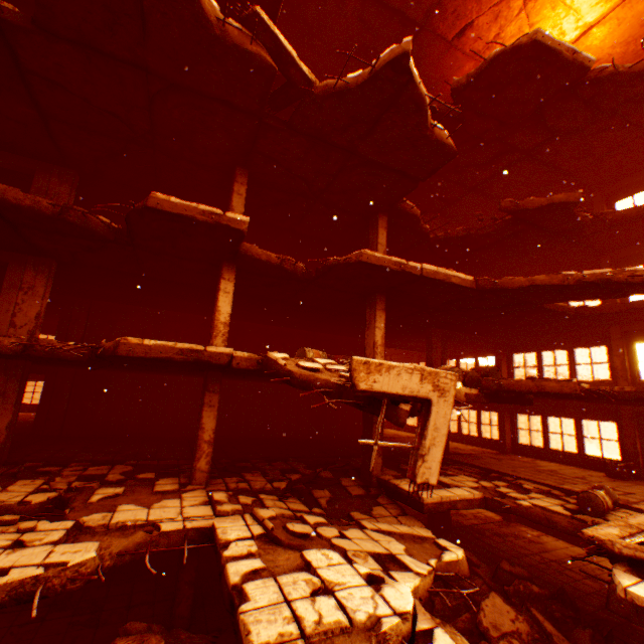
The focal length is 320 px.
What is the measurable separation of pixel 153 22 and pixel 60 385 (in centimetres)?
1319

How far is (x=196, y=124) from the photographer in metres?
8.17

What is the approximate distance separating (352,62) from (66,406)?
17.6 meters

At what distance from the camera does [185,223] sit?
712 cm

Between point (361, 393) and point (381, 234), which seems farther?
point (381, 234)

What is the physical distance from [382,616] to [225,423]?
13099mm

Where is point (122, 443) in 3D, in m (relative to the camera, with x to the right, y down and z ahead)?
(-7.45, 4.52, 12.01)

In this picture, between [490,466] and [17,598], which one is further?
[490,466]

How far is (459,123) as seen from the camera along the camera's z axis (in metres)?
11.2

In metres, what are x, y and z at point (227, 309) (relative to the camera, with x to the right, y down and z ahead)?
(-2.55, -0.34, 8.73)

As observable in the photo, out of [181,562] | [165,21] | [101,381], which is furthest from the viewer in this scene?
[101,381]

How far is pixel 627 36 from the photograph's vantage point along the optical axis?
10.9m

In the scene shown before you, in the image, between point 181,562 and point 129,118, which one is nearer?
point 181,562

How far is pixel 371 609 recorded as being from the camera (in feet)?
12.0

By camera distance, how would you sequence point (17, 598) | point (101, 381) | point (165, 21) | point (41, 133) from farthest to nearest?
point (101, 381)
point (41, 133)
point (165, 21)
point (17, 598)

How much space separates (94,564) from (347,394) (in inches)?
169

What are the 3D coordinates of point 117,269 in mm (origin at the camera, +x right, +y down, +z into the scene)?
(-6498, -1677, 10219)

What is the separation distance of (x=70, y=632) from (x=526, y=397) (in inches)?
505

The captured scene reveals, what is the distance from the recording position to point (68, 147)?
30.2 feet

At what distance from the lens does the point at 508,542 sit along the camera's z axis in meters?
12.7

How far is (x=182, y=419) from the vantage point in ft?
48.3

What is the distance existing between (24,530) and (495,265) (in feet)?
56.6

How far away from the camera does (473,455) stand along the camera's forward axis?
14516 mm
